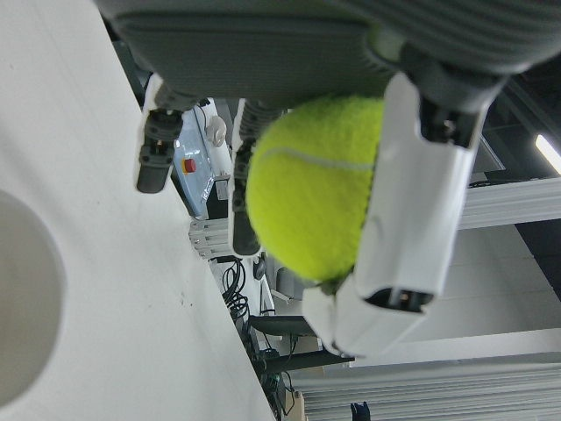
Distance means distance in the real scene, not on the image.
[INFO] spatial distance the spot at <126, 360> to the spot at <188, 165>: 17.2 inches
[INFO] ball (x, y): <320, 184>
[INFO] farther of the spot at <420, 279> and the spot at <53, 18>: The spot at <53, 18>
